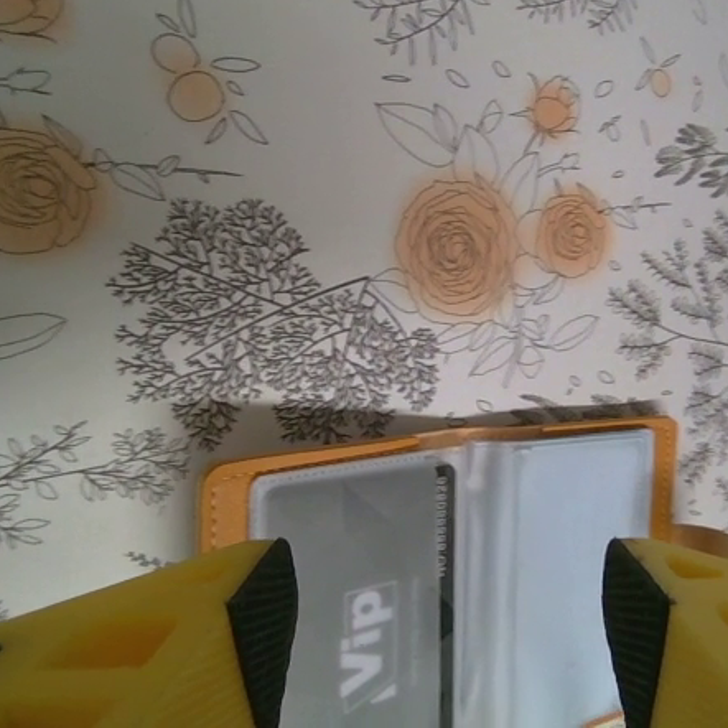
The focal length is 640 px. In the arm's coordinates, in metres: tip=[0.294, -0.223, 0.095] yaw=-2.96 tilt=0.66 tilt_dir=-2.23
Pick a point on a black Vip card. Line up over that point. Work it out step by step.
Black Vip card: at (368, 531)
Spot straight below the gripper: (299, 468)
Offset right in the image ≈ 0.016 m
Offset up in the image ≈ -0.017 m
Image right, in the arm's axes = (cos(yaw), sin(yaw)) = (cos(-2.96), sin(-2.96)) = (-0.984, -0.181)
Image up, in the arm's axes = (-sin(yaw), cos(yaw)) = (0.181, -0.984)
Move = offset right × image right + offset up × image up = 0.016 × (-0.984, -0.181) + (-0.017) × (0.181, -0.984) = (-0.019, 0.014) m
Goal = tip + move = (0.294, -0.223) + (-0.019, 0.014) = (0.275, -0.209) m
Distance to move = √((-0.019)² + 0.014²) = 0.024 m
Already lined up (within 0.02 m)? 0.024 ≥ 0.02, so no
